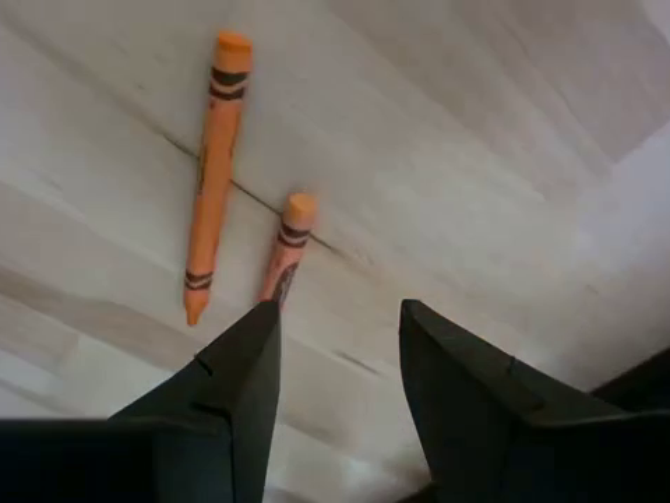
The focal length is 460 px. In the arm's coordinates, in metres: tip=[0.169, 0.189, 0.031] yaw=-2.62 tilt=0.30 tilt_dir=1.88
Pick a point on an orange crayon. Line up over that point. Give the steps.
Orange crayon: pixel (232, 64)
Where the gripper would land: (349, 240)
Error right in the picture: about -0.030 m
Error up in the picture: about 0.051 m
Picture right, in the arm's axes = (cos(yaw), sin(yaw)) = (cos(-2.62), sin(-2.62)) = (-0.867, -0.498)
Picture up, in the arm's axes = (-sin(yaw), cos(yaw)) = (0.498, -0.867)
Move = error right * picture right + error up * picture up = -0.030 * (-0.867, -0.498) + 0.051 * (0.498, -0.867) = (0.051, -0.029) m
Target = tip + move = (0.169, 0.189) + (0.051, -0.029) = (0.220, 0.160) m
Length of the move = sqrt(0.051^2 + (-0.029)^2) = 0.059 m
Lined up to begin with (within 0.02 m)? 0.059 >= 0.02, so no
